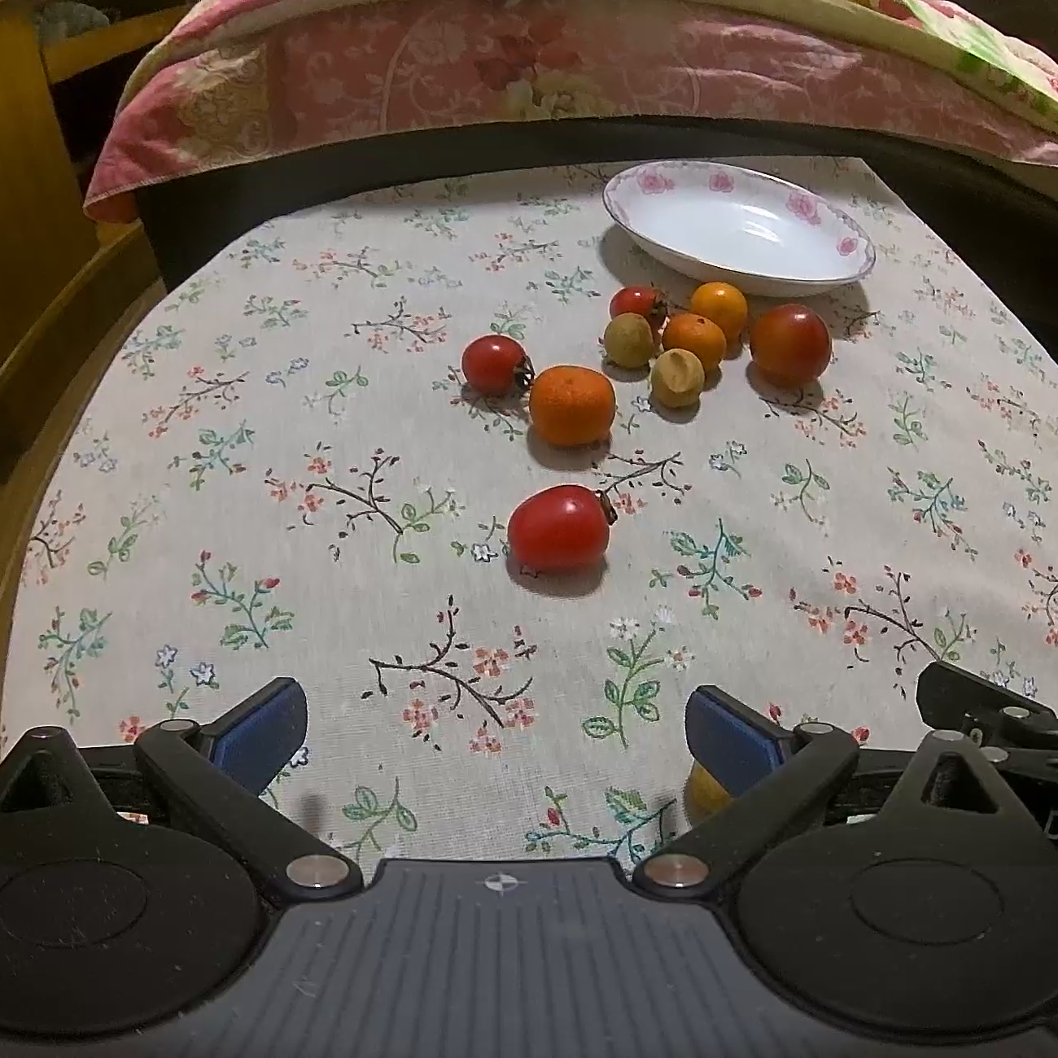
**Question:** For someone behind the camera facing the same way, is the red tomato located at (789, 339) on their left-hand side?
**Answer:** no

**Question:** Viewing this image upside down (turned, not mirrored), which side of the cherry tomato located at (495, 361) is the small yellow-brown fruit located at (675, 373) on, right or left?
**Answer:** left

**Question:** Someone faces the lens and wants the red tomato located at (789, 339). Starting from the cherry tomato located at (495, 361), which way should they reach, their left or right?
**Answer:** left

